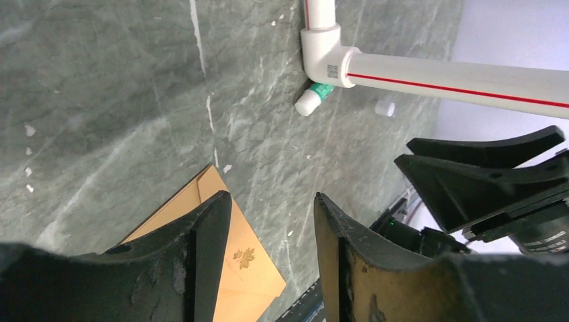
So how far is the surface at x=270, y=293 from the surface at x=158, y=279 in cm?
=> 31.6
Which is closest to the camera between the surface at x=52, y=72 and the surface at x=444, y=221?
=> surface at x=52, y=72
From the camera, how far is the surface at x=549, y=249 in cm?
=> 23.0
